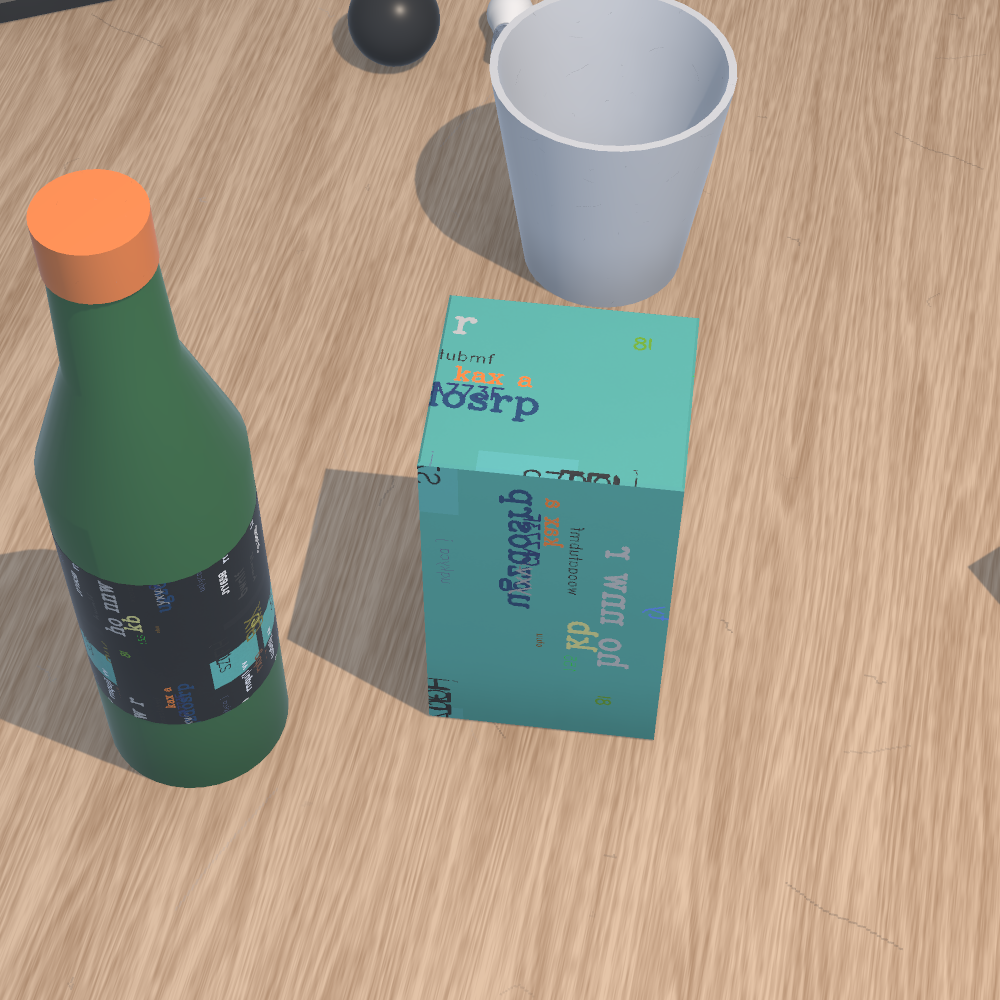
At what distance from the camera does the surface at (x=631, y=302) appear in inches? -> Roughly 30.9 in from the viewpoint.
At what distance from the camera does the cup at (x=611, y=96) appear in inches? -> Roughly 30.9 in from the viewpoint.
At what distance from the camera does the surface at (x=179, y=201) appear in inches? -> Roughly 32.3 in from the viewpoint.
